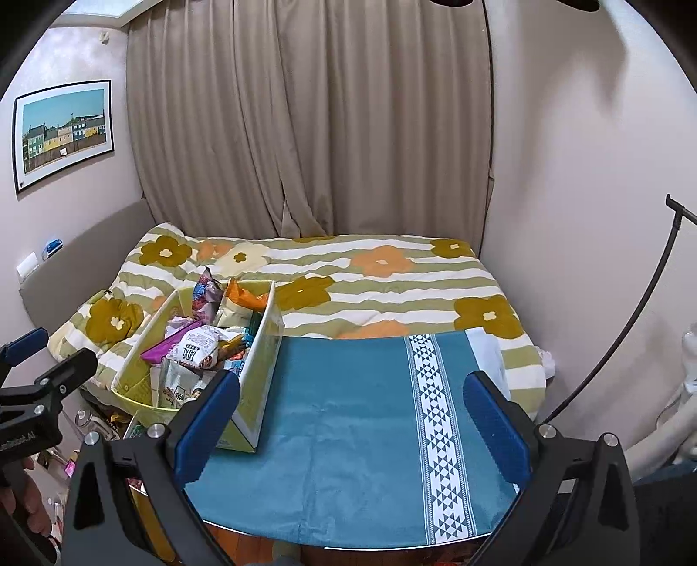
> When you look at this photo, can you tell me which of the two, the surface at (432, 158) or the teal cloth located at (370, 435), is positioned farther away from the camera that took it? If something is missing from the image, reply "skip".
the surface at (432, 158)
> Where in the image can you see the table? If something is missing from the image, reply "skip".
(341, 443)
